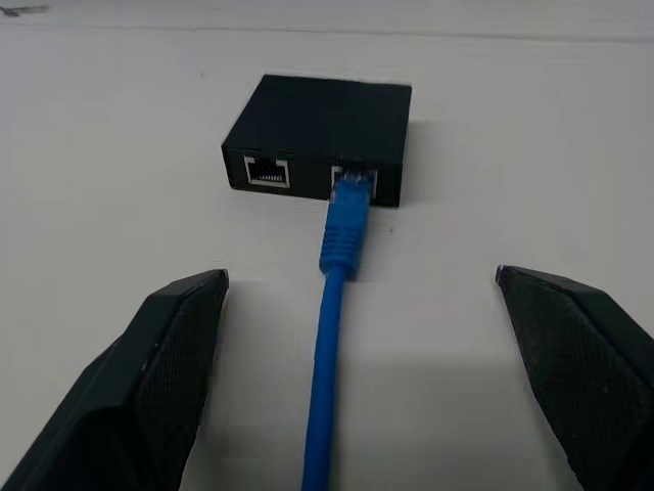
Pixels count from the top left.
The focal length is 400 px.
Measured from the camera, is the surface at (469, 398) farther than the small black box at (319, 128)? -> No.
Measured from the camera, is the surface at (513, 349) farther than the surface at (167, 309)? -> Yes.
What's the distance from my viewpoint to the surface at (429, 386)? Report lengths in centimetres. -> About 9.2 centimetres.
What's the distance from my viewpoint to the surface at (482, 394)? Report lengths in centimetres. -> About 9.1 centimetres.
please estimate depth for the surface at (410, 440)
Report lengths in centimetres. -> About 8.5 centimetres.
Depth estimate for the surface at (374, 394), please. Report lengths in centimetres. -> About 9.1 centimetres.
Distance, the surface at (167, 309) to the small black box at (319, 128)? Report lengths in centimetres. -> About 7.9 centimetres.
